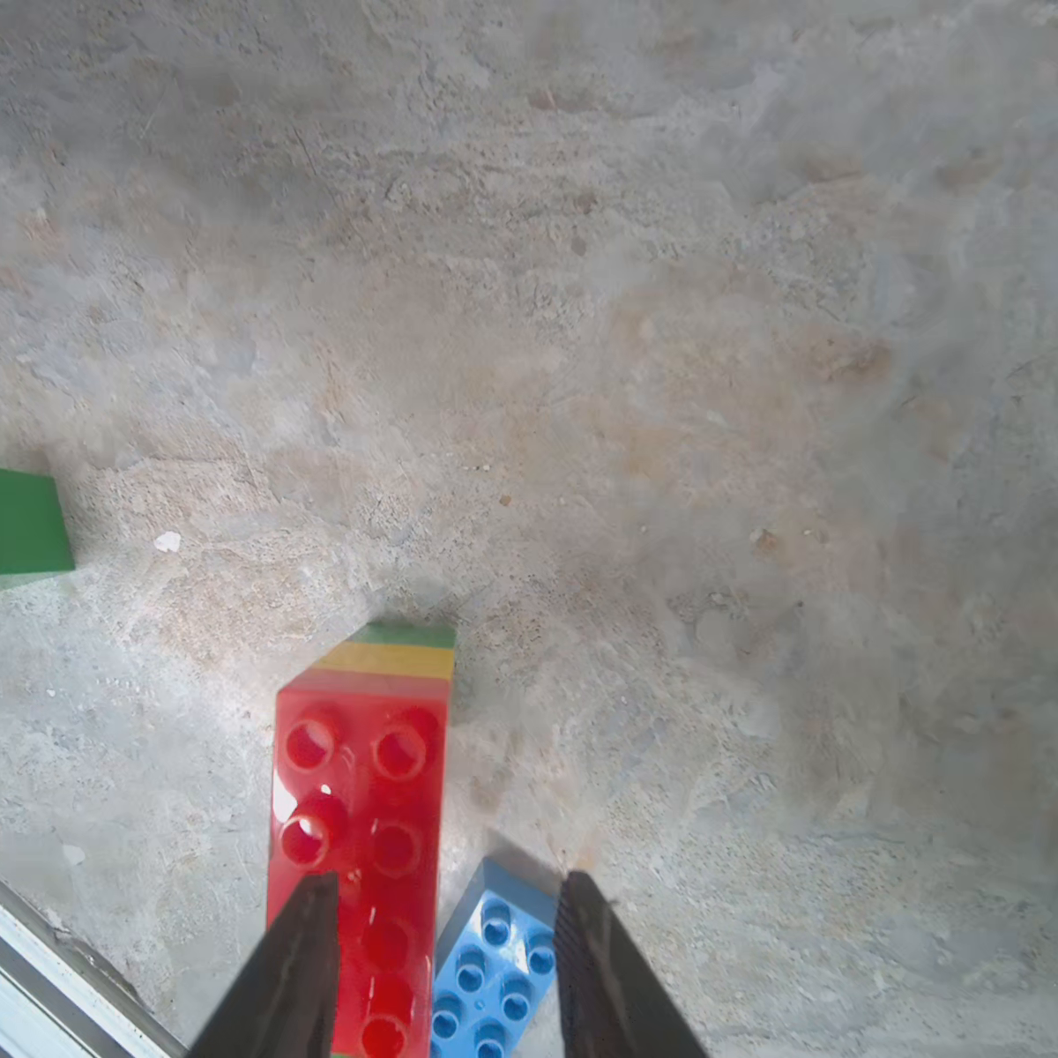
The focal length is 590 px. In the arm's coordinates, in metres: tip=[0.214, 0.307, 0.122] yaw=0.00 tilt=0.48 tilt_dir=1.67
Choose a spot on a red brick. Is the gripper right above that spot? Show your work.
Red brick: at (360, 824)
Where the gripper would land: (465, 721)
Gap right in the image: about -0.019 m
Gap up in the image: about 0.001 m
Image right, in the arm's axes = (cos(yaw), sin(yaw)) = (cos(0.00), sin(0.00)) = (1.000, 0.000)
Image up, in the arm's axes = (-sin(yaw), cos(yaw)) = (0.000, 1.000)
Move = gap right * image right + gap up * image up = -0.019 * (1.000, 0.000) + 0.001 * (0.000, 1.000) = (-0.019, 0.001) m
New position = tip + move = (0.214, 0.307) + (-0.019, 0.001) = (0.195, 0.308) m
Length of the move = sqrt((-0.019)^2 + 0.001^2) = 0.019 m
Lined up (within 0.02 m)? 0.019 < 0.02, so yes
